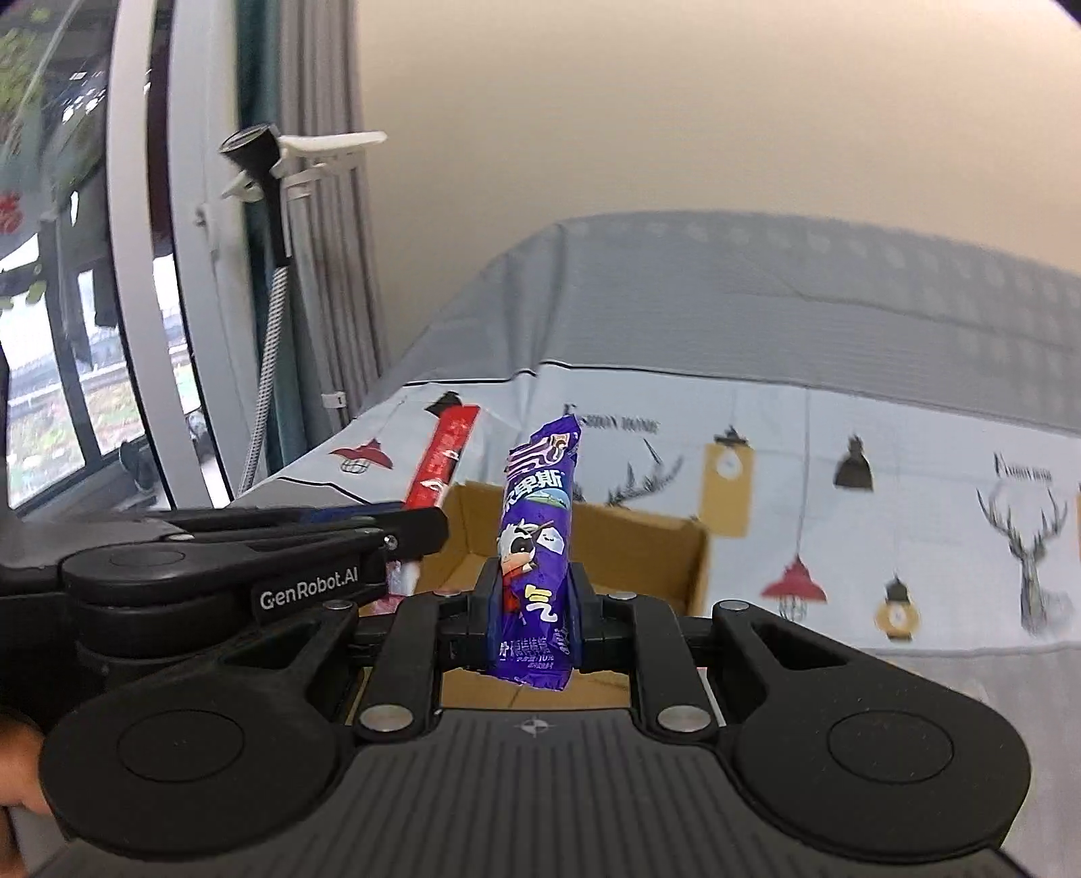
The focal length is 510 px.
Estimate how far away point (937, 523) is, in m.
0.487
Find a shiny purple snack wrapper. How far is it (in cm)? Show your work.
Position in the image: (534, 529)
Edge pixels: (498, 548), (568, 552)
Apparent span = √((568 - 498)² + (552 - 548)²) = 70 px
Physical span ≈ 1.9 cm
Distance = focal length · physical span / apparent span = 510 · 1.9 / 70 = 13.8 cm
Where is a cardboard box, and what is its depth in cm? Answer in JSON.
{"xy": [643, 553], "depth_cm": 51.2}
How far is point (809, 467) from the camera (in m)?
0.550
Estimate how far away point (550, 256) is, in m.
0.738
